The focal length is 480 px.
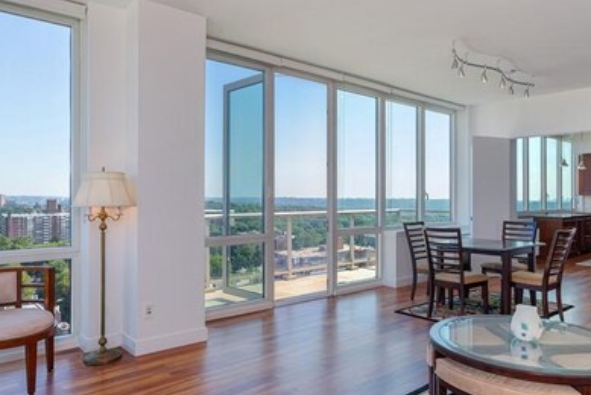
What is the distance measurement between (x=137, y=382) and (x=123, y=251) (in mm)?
1194

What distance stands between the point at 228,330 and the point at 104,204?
167 cm

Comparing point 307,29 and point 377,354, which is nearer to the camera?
point 377,354

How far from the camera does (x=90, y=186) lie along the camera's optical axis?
353cm

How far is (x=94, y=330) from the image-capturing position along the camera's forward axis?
385 centimetres

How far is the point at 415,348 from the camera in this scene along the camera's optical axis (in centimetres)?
373

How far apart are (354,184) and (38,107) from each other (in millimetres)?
3757

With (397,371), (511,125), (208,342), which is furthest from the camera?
(511,125)

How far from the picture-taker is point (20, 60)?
3832mm

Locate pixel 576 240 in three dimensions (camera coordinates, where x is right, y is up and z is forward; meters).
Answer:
(5.88, -0.91, 9.70)

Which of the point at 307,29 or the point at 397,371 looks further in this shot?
the point at 307,29

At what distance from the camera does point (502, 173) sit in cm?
753

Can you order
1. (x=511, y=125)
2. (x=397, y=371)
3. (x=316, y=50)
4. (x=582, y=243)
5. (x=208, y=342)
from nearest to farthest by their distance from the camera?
(x=397, y=371) → (x=208, y=342) → (x=316, y=50) → (x=511, y=125) → (x=582, y=243)

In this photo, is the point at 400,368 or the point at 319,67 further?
the point at 319,67

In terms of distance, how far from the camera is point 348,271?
20.7ft

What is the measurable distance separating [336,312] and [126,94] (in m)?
2.95

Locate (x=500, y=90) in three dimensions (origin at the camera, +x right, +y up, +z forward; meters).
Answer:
(2.88, 1.48, 6.75)

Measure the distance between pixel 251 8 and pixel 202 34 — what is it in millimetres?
478

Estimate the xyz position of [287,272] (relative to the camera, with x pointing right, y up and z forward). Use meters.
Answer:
(-0.08, -0.92, 5.72)

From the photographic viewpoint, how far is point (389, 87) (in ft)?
21.8

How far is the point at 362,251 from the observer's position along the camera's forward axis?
21.4ft

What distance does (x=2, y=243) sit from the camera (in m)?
3.66

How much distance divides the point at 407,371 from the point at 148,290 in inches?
81.4
